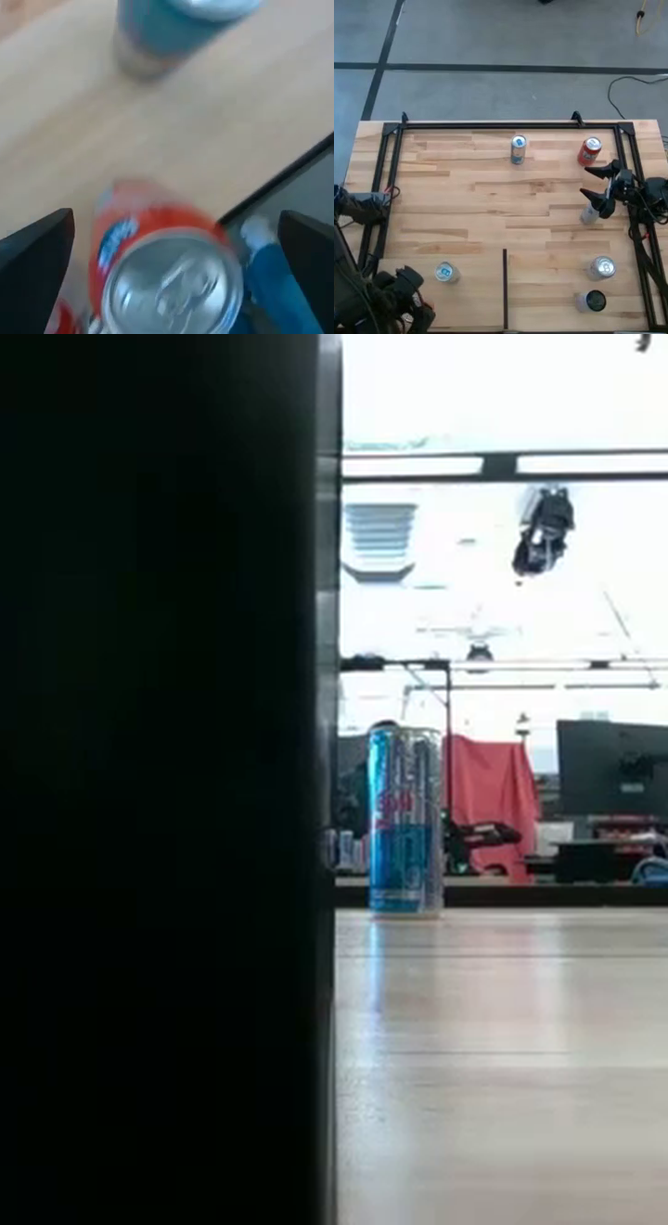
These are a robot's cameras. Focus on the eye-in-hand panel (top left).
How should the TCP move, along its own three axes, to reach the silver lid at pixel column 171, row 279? 0.2 cm left, 2.0 cm down, 0.7 cm back
